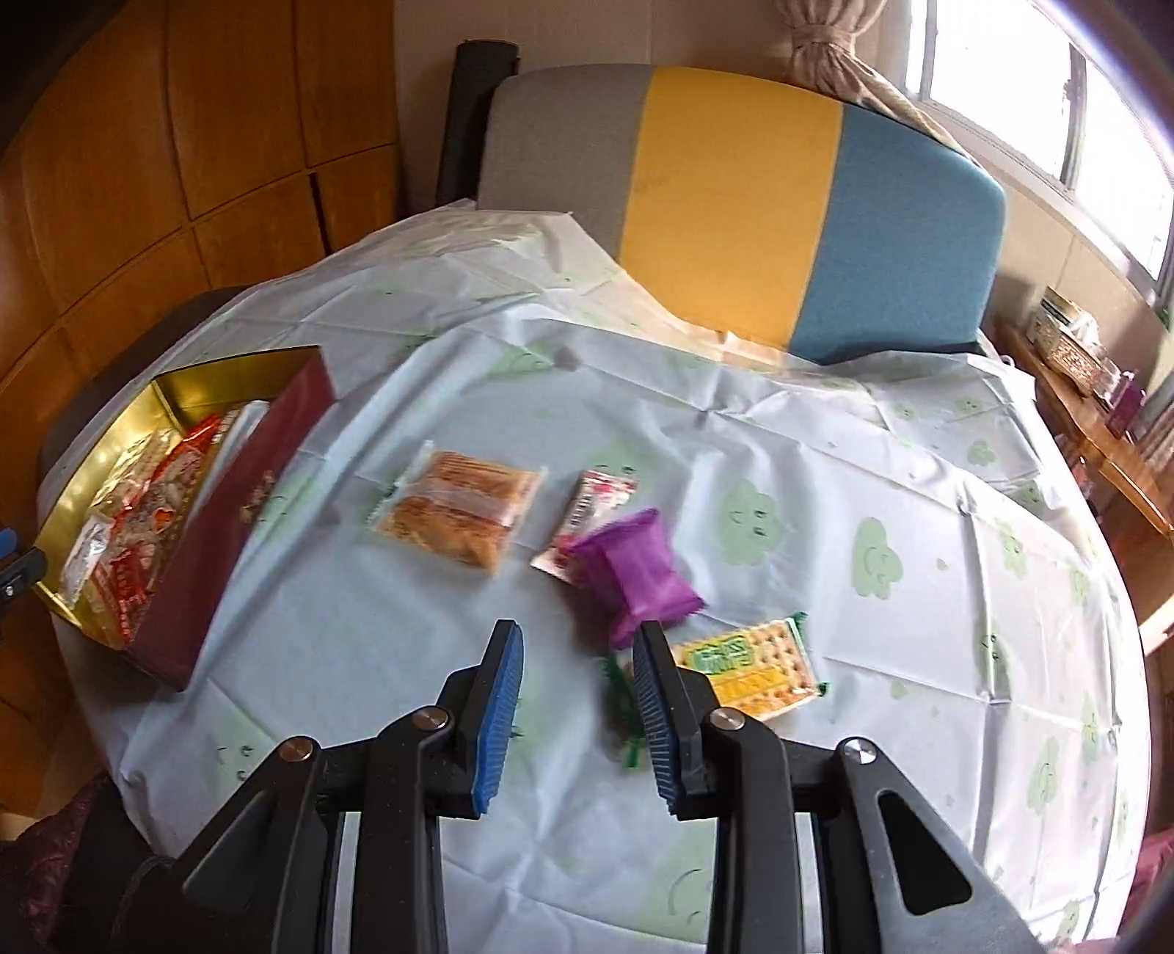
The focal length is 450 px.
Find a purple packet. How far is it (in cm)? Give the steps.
Location: (625, 561)
Edge pixels: (597, 595), (672, 558)
Size in the image = sqrt((672 - 597)**2 + (595 - 558)**2) = 84 px
Actual size ~ 4.2 cm
Depth = focal length * actual size / size in the image = 450 * 4.2 / 84 = 22.5 cm
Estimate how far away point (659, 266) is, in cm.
79.2
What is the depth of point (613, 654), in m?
0.21
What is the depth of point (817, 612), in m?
0.24
